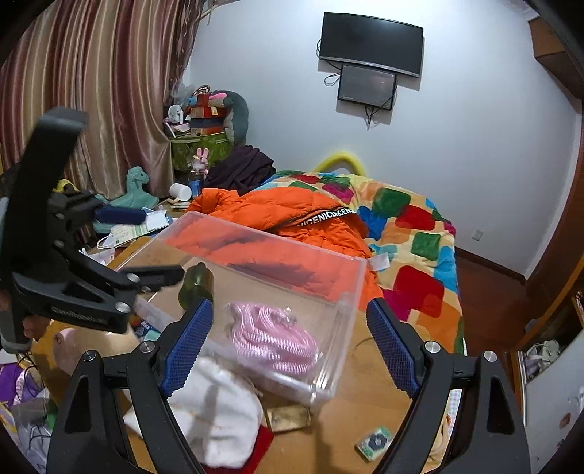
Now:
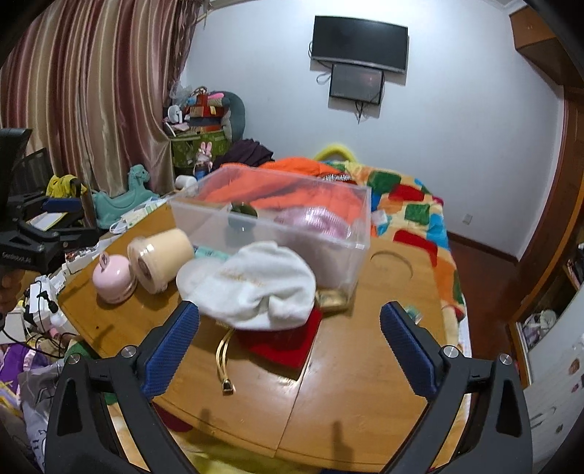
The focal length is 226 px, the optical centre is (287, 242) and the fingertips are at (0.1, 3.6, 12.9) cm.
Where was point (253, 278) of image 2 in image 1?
[189, 409]
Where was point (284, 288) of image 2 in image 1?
[219, 435]
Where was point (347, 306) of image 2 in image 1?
[307, 425]
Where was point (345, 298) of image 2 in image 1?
[305, 419]
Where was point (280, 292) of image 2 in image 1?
[215, 436]
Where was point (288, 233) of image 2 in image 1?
[232, 360]
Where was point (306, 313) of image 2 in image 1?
[242, 461]
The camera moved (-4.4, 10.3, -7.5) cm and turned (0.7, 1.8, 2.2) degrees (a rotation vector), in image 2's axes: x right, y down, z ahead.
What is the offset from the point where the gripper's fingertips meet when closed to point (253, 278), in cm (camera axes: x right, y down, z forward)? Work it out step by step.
Same point in image 1: (189, 409)
Lens distortion: too large to triangulate
Estimated depth ≈ 19.8 cm
Right of the camera = (x - centre x) · depth / focal length = (253 - 287) · 19.8 / 226 = -3.0 cm
Down from the camera = (y - centre y) · depth / focal length = (278 - 242) · 19.8 / 226 = 3.2 cm
Offset = (right, down, depth) - fingertips = (-3.0, 3.2, 19.8) - (0.1, 3.6, 12.9) = (-3.1, -0.4, 6.9) cm
Between the fingers? no
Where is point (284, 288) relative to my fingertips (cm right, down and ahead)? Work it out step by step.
Same point in image 1: (219, 435)
Lens distortion: too large to triangulate
Estimated depth ≈ 18.5 cm
Right of the camera = (x - centre x) · depth / focal length = (284 - 287) · 18.5 / 226 = -0.2 cm
Down from the camera = (y - centre y) · depth / focal length = (288 - 242) · 18.5 / 226 = 3.8 cm
Offset = (right, down, depth) - fingertips = (-0.2, 3.8, 18.5) - (0.1, 3.6, 12.9) = (-0.3, 0.2, 5.6) cm
Between the fingers? no
